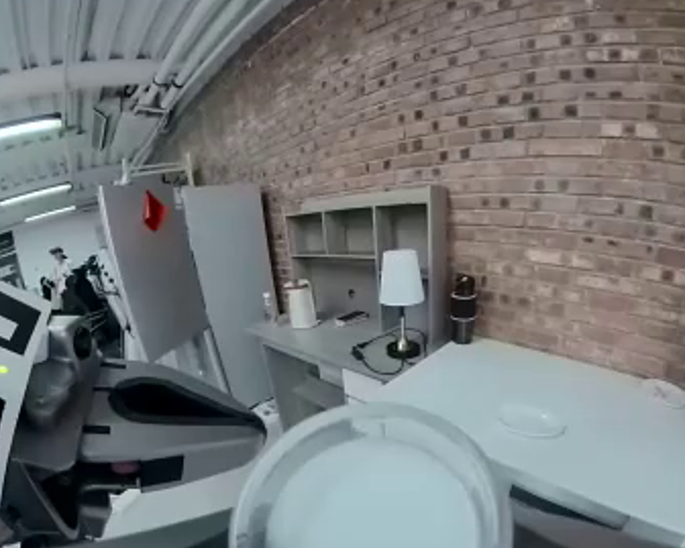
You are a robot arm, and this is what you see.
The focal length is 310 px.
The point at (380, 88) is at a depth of 130.1 cm.
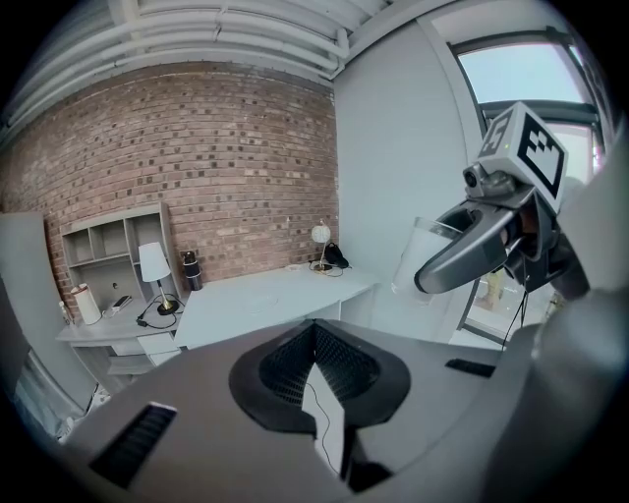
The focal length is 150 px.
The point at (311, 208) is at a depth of 124.2 cm.
